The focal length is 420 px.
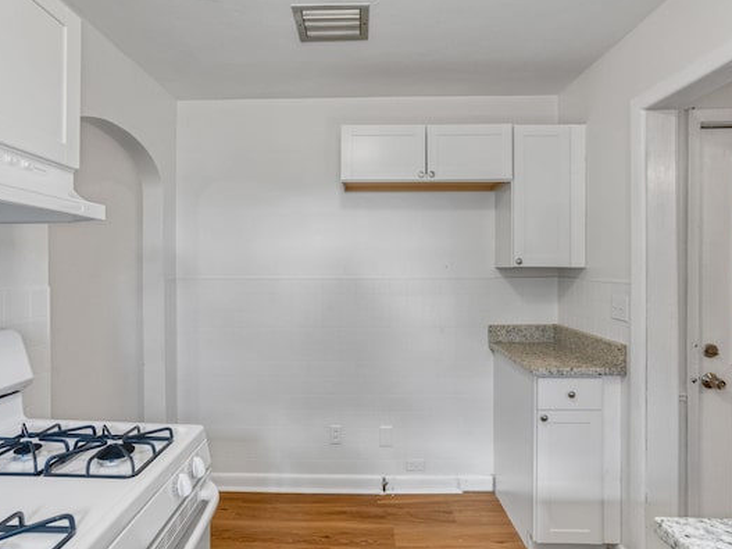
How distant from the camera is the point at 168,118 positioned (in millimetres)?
2502

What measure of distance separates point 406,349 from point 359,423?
55 cm

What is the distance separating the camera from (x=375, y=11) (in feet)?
5.69

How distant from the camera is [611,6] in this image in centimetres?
176

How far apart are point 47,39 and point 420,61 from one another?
1.65 metres

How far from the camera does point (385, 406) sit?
266cm

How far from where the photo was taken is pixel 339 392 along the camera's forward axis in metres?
2.66

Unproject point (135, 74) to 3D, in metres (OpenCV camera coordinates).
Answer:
(-1.21, -1.05, 2.13)

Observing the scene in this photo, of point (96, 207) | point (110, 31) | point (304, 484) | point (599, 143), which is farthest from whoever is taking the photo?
point (304, 484)

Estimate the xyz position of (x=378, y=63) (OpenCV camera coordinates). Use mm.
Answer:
(61, -1098, 2167)

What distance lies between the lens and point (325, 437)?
2641mm

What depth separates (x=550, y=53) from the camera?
2.14 meters

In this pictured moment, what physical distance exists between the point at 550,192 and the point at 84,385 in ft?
8.63

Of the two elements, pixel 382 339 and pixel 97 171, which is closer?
pixel 97 171

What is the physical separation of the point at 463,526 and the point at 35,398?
83.4 inches

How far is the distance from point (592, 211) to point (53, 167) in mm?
2379

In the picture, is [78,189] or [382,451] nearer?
[78,189]

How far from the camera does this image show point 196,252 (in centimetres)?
263

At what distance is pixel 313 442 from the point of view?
8.66 feet

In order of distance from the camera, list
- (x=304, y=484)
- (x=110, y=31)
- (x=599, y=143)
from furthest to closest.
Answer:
(x=304, y=484) > (x=599, y=143) > (x=110, y=31)

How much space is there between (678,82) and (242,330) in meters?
2.47

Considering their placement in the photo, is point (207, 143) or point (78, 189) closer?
point (78, 189)

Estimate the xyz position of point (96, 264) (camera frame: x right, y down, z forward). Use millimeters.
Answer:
(-1397, -50, 2096)
